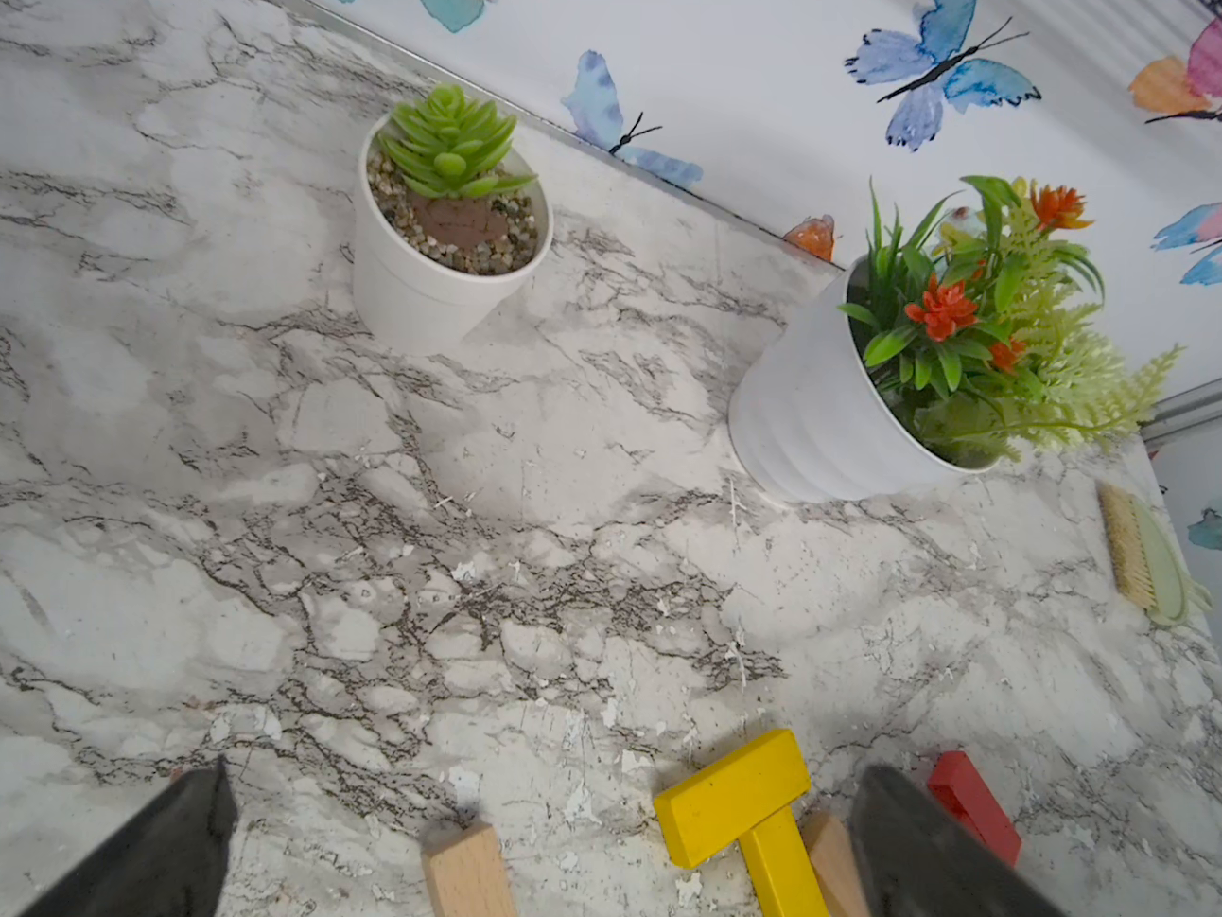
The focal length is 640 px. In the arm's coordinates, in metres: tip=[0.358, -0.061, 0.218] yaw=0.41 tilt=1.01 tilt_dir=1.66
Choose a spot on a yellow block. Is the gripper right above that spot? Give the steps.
Yellow block: pixel (756, 782)
Going straight down, the gripper lands at: (308, 781)
Gap right in the picture ≈ 0.222 m
Gap up in the picture ≈ -0.002 m
Picture right, in the arm's axes = (cos(yaw), sin(yaw)) = (cos(0.41), sin(0.41)) = (0.917, 0.399)
Picture up, in the arm's axes = (-sin(yaw), cos(yaw)) = (-0.399, 0.917)
Move = gap right × picture right + gap up × picture up = 0.222 × (0.917, 0.399) + (-0.002) × (-0.399, 0.917) = (0.204, 0.087) m
Target = tip + move = (0.358, -0.061) + (0.204, 0.087) = (0.562, 0.026) m
Distance to move = √(0.204² + 0.087²) = 0.222 m
Lined up (within 0.02 m)? 0.222 ≥ 0.02, so no
